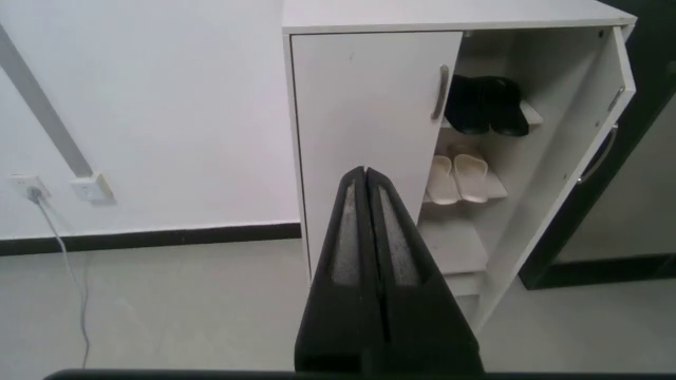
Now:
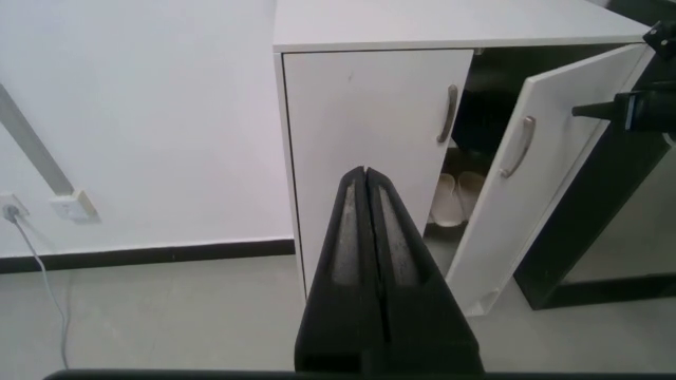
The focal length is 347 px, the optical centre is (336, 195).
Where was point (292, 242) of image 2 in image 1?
[298, 226]
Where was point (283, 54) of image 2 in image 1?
[291, 35]
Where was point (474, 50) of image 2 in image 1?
[463, 32]
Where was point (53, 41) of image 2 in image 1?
[79, 31]
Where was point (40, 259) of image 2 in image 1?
[61, 239]
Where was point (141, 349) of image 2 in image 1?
[155, 324]
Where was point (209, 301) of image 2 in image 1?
[219, 280]
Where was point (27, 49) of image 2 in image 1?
[56, 38]
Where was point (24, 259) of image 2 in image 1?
[47, 239]
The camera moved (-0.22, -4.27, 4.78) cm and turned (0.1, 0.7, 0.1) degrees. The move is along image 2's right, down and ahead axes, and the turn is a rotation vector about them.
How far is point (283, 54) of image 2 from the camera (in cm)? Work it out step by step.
Same point in image 1: (291, 35)
Lens distortion: small
Corrected for the turn = (291, 35) rotated by (-0.1, -0.7, -0.1) degrees = (286, 36)
Disparity in y = 36 - 54 = -18 px
Pixels from centre = 36 - 195 = -159 px
Depth = (focal length * move down - pixels from centre * move ahead) / disparity = (347 * (-4.27) - (-159) * 4.78) / (-18) = (-1481.69 - (-760.02)) / (-18) = -721.67 / (-18) = 40.1 cm
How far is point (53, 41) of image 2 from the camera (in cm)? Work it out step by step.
Same point in image 1: (79, 31)
Lens distortion: small
Corrected for the turn = (79, 31) rotated by (-0.1, -0.7, -0.1) degrees = (72, 31)
Disparity in x = 72 - 53 = 19 px
Pixels from centre = 72 - 336 = -264 px
Depth = (focal length * move right - pixels from centre * move ahead) / disparity = (347 * (-0.22) - (-264) * 4.78) / 19 = (-76.34 - (-1261.92)) / 19 = 1185.58 / 19 = 62.4 cm
